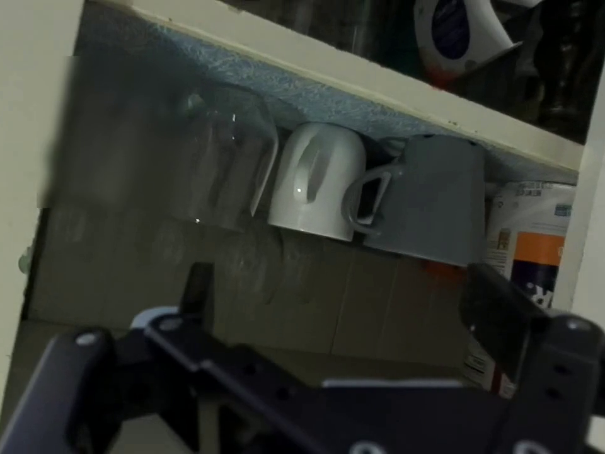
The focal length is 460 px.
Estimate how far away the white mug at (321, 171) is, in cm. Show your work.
Actual size ≈ 9.9 cm
Endpoints: (308, 232), (332, 125)
Size in the image = sqrt((332 - 308)^2 + (232 - 125)^2) = 110 px
Distance from the camera = focal length * actual size / size in the image = 460 * 9.9 / 110 = 41.4 cm
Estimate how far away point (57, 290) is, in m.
0.558
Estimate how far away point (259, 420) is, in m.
0.080
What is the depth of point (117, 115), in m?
0.363
